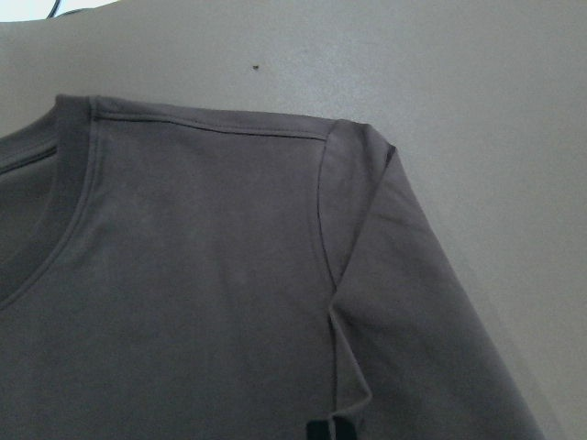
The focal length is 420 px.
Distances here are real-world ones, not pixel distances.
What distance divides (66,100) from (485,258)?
9.21 inches

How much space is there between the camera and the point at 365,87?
0.239m

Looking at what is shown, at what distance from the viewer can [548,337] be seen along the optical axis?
0.191 m

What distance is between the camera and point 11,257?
0.680ft

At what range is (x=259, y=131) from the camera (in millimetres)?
227

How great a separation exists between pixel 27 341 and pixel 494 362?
20.6 centimetres

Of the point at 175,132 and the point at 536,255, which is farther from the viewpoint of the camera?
the point at 175,132

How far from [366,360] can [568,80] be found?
7.60 inches

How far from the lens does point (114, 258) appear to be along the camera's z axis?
20.6 cm

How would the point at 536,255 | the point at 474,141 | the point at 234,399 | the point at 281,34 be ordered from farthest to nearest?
the point at 281,34, the point at 474,141, the point at 536,255, the point at 234,399

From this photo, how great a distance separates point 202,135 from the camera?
22.7 centimetres

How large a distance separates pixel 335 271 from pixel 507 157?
0.364ft

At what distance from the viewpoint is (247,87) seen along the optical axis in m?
0.240

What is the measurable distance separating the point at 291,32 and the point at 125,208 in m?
0.141

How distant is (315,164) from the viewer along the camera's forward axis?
0.718 feet

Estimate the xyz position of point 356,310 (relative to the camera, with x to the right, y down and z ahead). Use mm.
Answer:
(28, 41, 190)

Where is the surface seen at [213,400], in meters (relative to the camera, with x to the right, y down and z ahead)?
(-0.035, 0.078, 0.183)

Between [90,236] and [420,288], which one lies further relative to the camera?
[90,236]

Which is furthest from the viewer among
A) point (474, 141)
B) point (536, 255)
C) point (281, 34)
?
point (281, 34)

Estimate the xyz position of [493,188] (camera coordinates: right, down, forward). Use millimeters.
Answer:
(101, -15, 216)

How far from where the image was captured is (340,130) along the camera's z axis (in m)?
0.224

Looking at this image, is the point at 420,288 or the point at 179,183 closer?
the point at 420,288

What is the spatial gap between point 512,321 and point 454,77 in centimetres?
13.5
